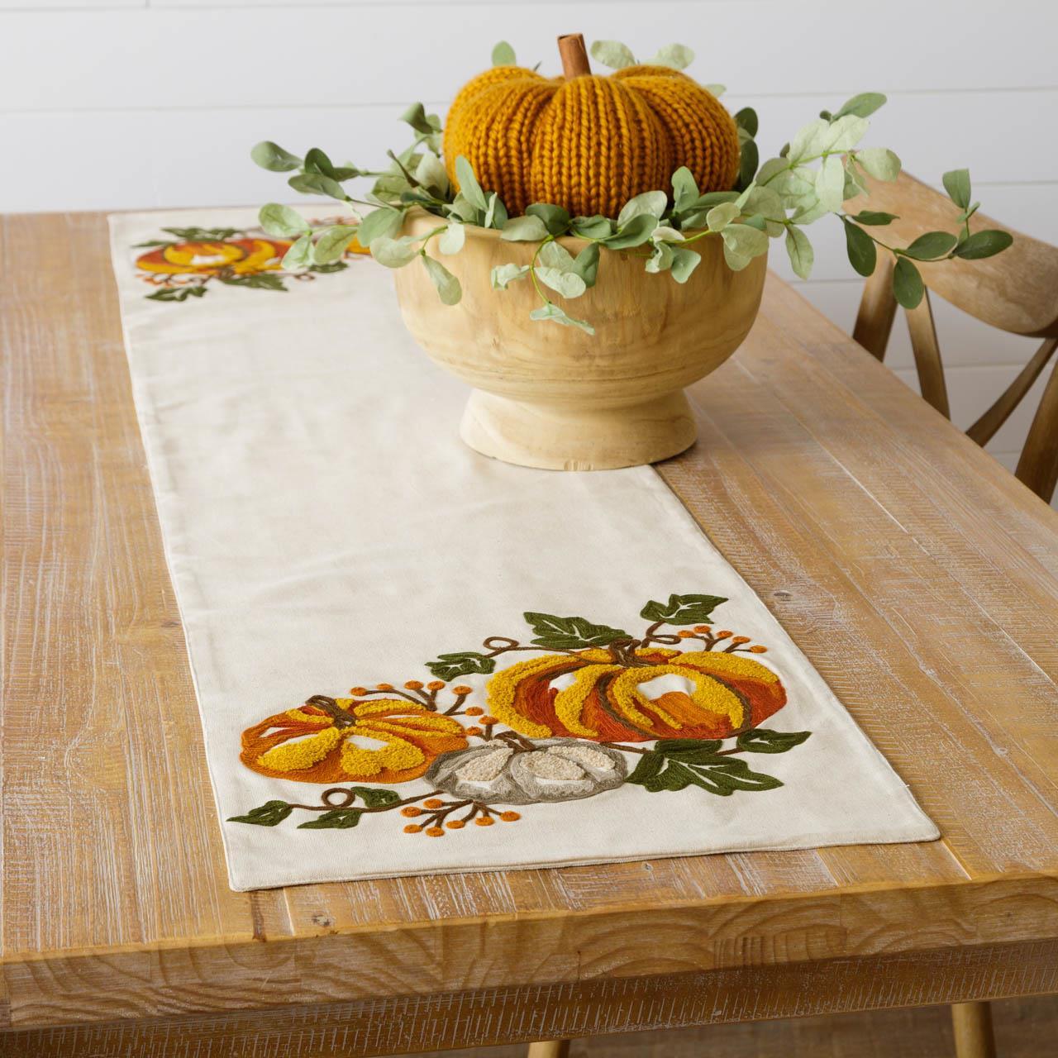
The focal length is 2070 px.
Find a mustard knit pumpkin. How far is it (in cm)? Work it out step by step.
Location: (588, 135)
Endpoints: (445, 135), (736, 138)
Size in pixels = √((736 - 445)² + (138 - 135)²) = 291 px
Physical size ≈ 20.6 cm
Distance = focal length × physical size / size in pixels = 2070 × 20.6 / 291 = 146.5 cm
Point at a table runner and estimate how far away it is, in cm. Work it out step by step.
Location: (446, 603)
Endpoints: (116, 273), (929, 838)
Size in pixels = √((929 - 116)² + (838 - 273)²) = 990 px
Physical size ≈ 64.1 cm
Distance = focal length × physical size / size in pixels = 2070 × 64.1 / 990 = 134.0 cm
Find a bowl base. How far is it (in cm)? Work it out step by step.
Location: (578, 431)
Endpoints: (459, 430), (696, 434)
Size in pixels = √((696 - 459)² + (434 - 430)²) = 237 px
Physical size ≈ 18.1 cm
Distance = focal length × physical size / size in pixels = 2070 × 18.1 / 237 = 158.1 cm
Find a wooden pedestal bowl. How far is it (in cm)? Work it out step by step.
Location: (571, 364)
Endpoints: (416, 339), (730, 355)
Size in pixels = √((730 - 416)² + (355 - 339)²) = 314 px
Physical size ≈ 23.0 cm
Distance = focal length × physical size / size in pixels = 2070 × 23.0 / 314 = 151.6 cm
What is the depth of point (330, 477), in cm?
155.6
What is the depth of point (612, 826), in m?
1.154
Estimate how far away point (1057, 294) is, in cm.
184.3
